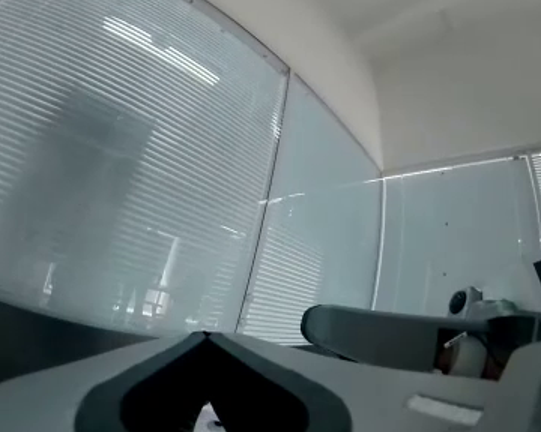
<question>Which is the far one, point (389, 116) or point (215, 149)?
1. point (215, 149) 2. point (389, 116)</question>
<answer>2</answer>
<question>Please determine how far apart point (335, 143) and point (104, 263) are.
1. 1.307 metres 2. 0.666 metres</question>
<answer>1</answer>
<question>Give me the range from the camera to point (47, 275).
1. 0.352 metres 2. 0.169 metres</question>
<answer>1</answer>
